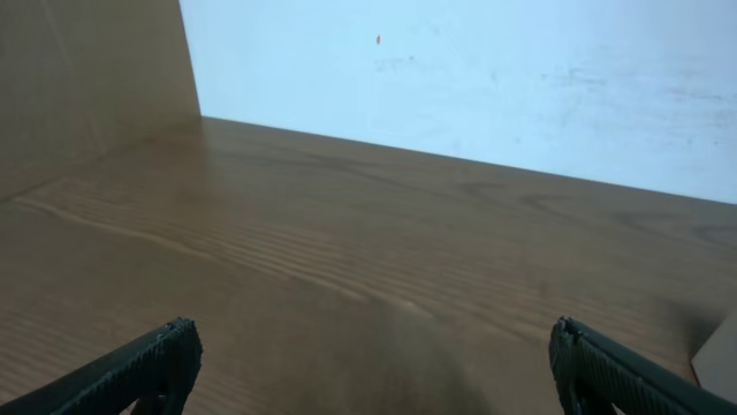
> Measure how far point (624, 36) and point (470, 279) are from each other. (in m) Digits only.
0.374
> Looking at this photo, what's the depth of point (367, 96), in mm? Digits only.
601
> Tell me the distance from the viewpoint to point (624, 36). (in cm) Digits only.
46.4
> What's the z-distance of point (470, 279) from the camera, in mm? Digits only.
366
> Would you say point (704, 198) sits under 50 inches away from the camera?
Yes
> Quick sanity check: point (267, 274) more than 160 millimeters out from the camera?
Yes
